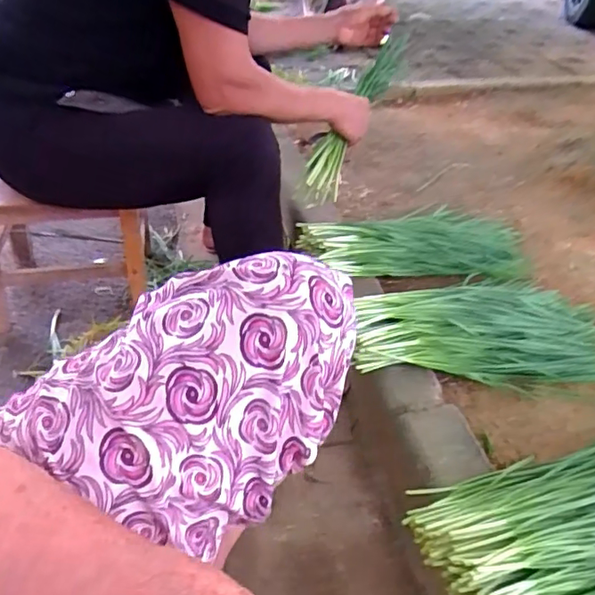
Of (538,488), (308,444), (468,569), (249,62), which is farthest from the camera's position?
(249,62)

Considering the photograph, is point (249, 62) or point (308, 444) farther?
point (249, 62)

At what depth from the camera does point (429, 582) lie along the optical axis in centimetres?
70.1

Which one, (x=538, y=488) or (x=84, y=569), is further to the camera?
(x=538, y=488)

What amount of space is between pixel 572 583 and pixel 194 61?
2.413 feet

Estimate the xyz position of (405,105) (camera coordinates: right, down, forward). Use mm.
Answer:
(328, -581, 1675)

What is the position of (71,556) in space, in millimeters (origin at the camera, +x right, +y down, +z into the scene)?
(-100, 114, 245)

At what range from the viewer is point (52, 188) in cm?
85.4

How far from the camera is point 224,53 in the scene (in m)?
0.675

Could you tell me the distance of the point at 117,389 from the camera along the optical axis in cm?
30.2

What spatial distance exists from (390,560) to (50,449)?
56.5 cm

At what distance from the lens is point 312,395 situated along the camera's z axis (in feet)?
1.080

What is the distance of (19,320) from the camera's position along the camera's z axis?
42.05 inches

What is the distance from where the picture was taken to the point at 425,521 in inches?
23.64

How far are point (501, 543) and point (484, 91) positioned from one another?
5.052 ft

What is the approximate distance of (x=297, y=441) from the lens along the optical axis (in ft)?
1.095

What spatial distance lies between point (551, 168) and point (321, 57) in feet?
3.030

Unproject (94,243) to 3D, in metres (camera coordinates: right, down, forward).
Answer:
(-0.460, -0.122, 1.255)

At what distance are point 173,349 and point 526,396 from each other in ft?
2.157

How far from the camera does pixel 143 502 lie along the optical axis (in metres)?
0.298

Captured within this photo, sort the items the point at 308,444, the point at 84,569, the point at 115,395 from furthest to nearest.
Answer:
1. the point at 308,444
2. the point at 115,395
3. the point at 84,569

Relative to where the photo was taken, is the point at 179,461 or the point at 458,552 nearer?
the point at 179,461

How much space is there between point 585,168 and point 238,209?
954 millimetres
